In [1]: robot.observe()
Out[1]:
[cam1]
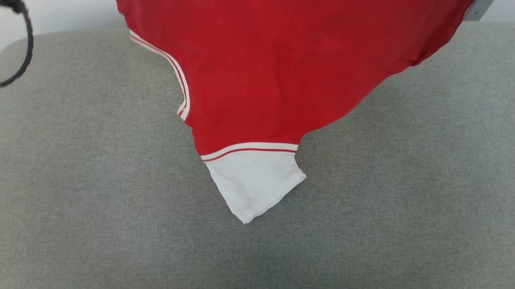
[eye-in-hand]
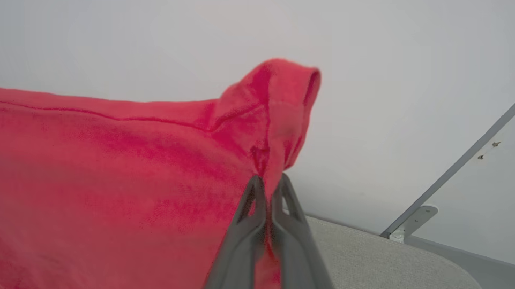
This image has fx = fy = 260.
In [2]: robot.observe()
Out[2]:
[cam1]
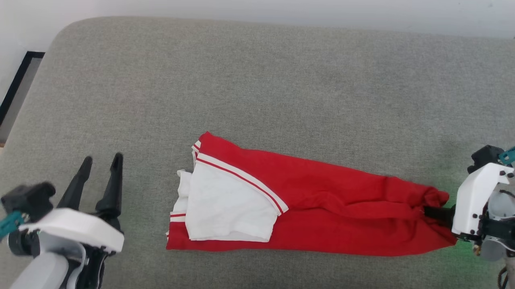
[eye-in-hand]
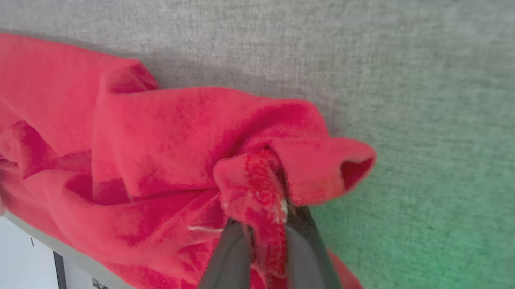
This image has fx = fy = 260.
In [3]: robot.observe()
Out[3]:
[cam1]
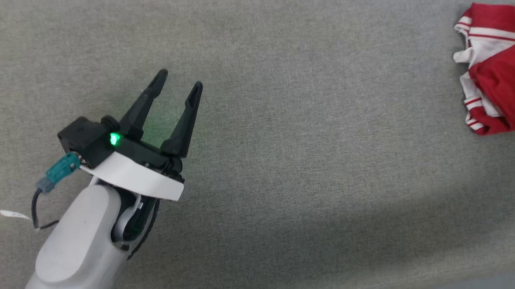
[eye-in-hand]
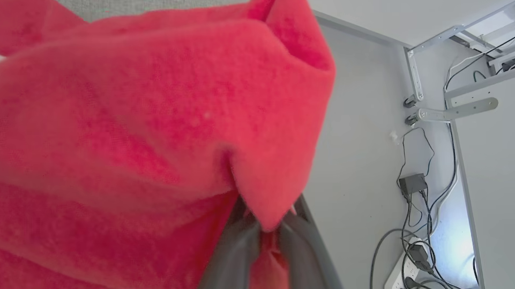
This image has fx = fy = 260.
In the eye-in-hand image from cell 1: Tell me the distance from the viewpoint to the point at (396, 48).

Estimated at 33.6 centimeters.

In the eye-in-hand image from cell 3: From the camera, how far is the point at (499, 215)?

It's roughly 76.9 centimeters from the lens.

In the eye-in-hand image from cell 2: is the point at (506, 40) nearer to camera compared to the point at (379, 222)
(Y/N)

Y

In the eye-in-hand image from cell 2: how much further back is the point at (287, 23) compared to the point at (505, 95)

The point at (287, 23) is farther by 2.0 centimeters.

